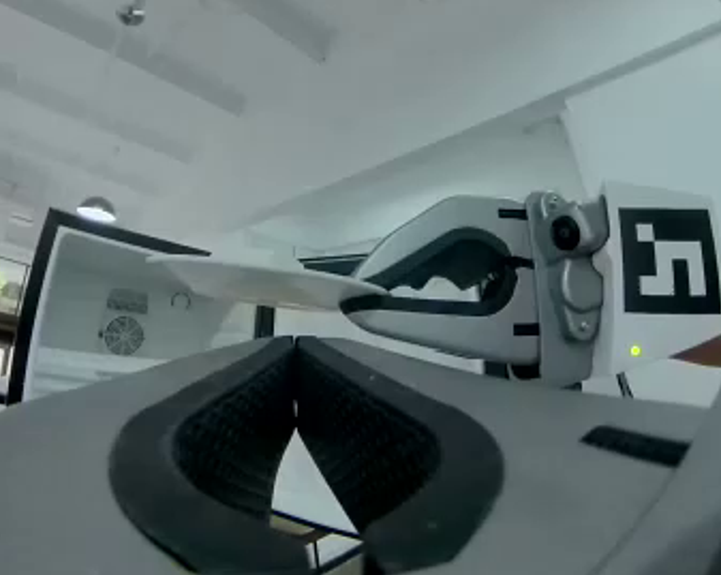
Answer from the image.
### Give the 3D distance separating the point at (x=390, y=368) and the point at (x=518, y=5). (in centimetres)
304.8 cm.

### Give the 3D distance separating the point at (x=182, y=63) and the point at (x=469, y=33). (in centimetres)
343.3 cm.

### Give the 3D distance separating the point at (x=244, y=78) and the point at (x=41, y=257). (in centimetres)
415.0 cm.

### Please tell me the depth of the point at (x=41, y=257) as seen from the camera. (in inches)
14.9 in.

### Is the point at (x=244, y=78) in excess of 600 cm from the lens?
Nope.

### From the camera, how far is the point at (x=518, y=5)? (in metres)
1.844 m.

